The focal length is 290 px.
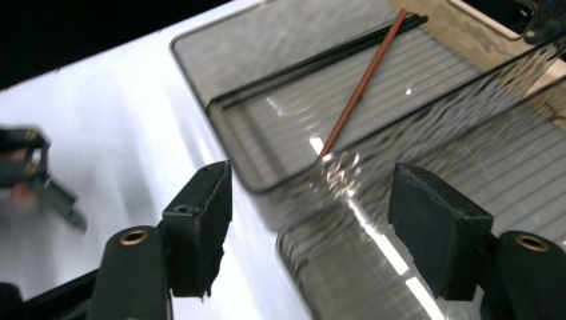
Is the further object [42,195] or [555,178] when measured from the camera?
[555,178]

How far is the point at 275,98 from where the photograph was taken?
0.281m

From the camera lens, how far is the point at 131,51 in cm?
34.9

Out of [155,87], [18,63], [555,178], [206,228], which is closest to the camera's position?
[206,228]

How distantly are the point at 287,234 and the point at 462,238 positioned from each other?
8.0 centimetres

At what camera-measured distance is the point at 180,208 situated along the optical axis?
6.8cm

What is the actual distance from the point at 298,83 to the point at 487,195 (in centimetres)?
18.5

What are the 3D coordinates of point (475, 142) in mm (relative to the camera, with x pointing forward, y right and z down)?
(232, 155, -14)

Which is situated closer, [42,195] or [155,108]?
[42,195]

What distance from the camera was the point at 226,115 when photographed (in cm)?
27.8

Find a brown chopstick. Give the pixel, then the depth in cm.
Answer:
(363, 83), 27.1 cm

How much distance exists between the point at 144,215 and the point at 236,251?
0.280ft

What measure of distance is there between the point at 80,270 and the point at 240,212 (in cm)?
12.8

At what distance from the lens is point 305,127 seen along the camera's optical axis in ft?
0.854

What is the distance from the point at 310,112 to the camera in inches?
10.52

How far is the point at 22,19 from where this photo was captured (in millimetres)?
388

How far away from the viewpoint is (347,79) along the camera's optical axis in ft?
0.925

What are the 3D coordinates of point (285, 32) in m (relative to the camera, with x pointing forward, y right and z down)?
(0.269, 0.002, -0.118)
